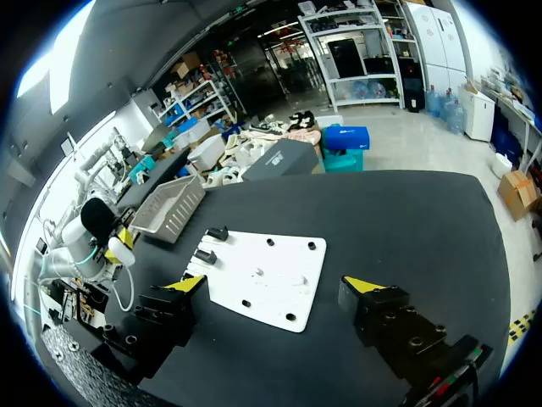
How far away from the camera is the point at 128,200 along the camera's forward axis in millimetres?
1392

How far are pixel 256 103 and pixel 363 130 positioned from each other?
3599 millimetres

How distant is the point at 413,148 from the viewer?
1357 millimetres

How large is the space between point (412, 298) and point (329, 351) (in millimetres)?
136

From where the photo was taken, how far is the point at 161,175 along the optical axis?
1.235 metres

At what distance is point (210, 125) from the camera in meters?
3.234

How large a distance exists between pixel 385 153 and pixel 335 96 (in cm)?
168.6

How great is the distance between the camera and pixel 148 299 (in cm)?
6.1

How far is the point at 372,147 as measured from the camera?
5.326ft

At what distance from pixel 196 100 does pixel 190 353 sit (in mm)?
4370

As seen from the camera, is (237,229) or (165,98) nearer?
(237,229)

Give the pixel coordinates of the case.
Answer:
(119,249)

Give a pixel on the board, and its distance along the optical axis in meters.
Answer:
[263,271], 0.298 meters

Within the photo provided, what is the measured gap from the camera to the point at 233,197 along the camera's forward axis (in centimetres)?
50.4

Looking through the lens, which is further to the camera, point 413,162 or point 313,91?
point 313,91

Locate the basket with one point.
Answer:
[168, 208]

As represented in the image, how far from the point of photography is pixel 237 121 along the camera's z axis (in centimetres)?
327.6

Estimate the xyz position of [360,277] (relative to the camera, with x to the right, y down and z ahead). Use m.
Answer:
(0.127, 0.096, 0.231)

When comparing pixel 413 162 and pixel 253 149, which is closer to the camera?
pixel 253 149

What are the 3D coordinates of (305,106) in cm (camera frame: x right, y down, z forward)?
(63.5, -221.8, 321.4)
